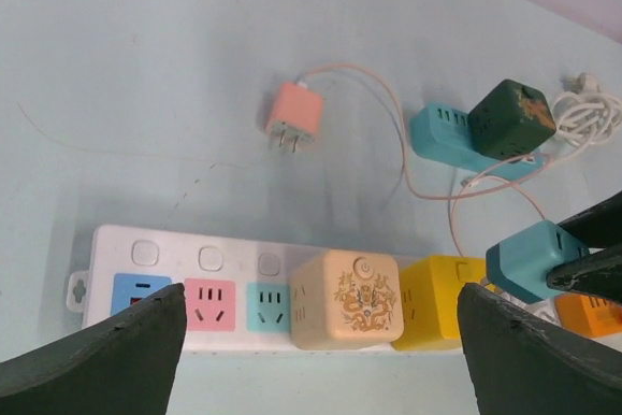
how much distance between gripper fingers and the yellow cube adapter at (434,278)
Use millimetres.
182 mm.
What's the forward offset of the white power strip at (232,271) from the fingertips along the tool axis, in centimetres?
10.5 cm.
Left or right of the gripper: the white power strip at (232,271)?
Left.
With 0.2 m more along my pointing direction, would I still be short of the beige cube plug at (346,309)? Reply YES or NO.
NO.
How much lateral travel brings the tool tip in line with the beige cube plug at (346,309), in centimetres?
1.4 cm right.
